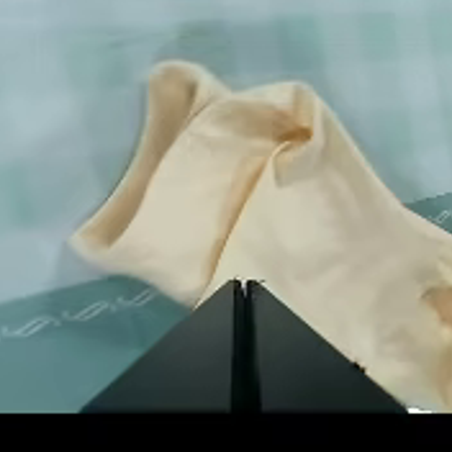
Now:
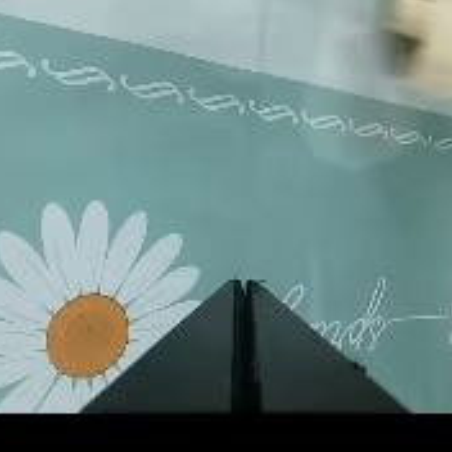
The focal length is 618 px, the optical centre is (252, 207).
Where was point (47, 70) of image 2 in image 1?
out of view
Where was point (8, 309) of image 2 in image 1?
out of view
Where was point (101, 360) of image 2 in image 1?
out of view
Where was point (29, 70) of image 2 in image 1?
out of view
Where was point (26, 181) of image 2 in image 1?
out of view
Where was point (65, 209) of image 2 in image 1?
out of view
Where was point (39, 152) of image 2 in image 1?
out of view
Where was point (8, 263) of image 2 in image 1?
out of view
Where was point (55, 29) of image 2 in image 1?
out of view
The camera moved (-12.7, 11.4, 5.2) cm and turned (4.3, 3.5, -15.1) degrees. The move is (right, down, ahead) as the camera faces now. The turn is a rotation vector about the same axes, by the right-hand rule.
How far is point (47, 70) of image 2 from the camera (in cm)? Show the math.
Same point in image 1: out of view, so can't triangulate
Depth by eye: about 25.8 cm
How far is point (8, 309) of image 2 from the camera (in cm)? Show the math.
Same point in image 1: out of view, so can't triangulate
Depth by eye: about 25.5 cm
